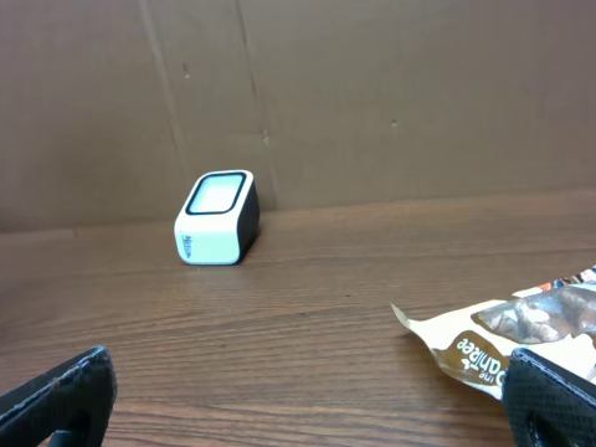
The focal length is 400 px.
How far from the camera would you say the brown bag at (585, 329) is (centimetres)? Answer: Somewhere near 28.3 centimetres.
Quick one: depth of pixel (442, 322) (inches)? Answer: 13.2 inches from the camera.
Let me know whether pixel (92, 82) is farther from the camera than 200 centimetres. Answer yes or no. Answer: no
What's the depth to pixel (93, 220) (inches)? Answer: That's 29.3 inches.
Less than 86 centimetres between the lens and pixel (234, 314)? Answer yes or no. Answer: yes
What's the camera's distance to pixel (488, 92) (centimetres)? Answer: Roughly 52.8 centimetres from the viewpoint.
